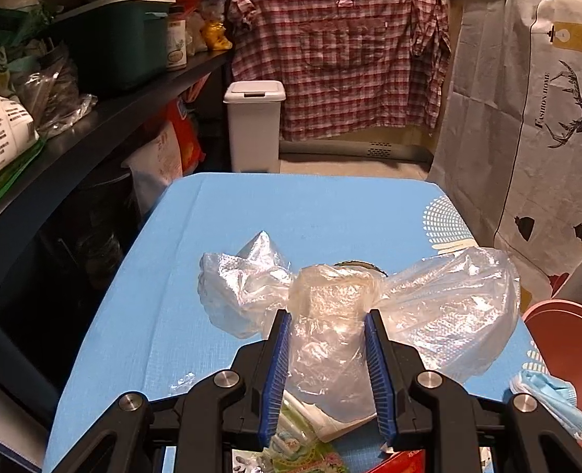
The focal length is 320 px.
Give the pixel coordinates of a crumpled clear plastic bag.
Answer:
(329, 316)

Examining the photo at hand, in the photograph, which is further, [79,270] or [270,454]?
[79,270]

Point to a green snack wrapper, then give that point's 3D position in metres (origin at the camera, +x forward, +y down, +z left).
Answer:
(288, 470), at (0.175, 0.157, 0.007)

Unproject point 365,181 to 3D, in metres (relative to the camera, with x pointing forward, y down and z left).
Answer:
(0.528, -0.094, -0.125)

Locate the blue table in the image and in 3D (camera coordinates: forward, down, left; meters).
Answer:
[277, 222], at (0.428, -0.019, 0.018)

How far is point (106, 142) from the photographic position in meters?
0.331

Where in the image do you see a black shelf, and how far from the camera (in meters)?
(90, 135), 0.293 meters

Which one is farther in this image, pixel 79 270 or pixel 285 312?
pixel 79 270

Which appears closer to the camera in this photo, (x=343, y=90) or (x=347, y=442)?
(x=347, y=442)

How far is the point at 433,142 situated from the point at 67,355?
1.325 meters

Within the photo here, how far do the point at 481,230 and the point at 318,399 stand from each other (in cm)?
88.2

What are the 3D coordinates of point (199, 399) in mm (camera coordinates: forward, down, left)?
(70, 39, 23)

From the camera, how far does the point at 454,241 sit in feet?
1.316

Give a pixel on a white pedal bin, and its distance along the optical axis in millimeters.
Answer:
[254, 125], 986 millimeters

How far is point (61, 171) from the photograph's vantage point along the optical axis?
24.9 centimetres

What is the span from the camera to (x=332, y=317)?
0.382 feet

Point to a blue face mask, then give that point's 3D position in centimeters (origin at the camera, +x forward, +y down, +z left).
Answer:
(551,400), at (19.3, 15.3, -23.4)

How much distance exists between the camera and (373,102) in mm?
1127

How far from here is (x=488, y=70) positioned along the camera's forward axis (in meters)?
0.711

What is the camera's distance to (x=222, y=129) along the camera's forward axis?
3.608ft

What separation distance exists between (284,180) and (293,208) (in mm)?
83

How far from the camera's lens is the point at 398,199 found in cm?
48.5

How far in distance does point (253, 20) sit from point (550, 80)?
93.7 cm
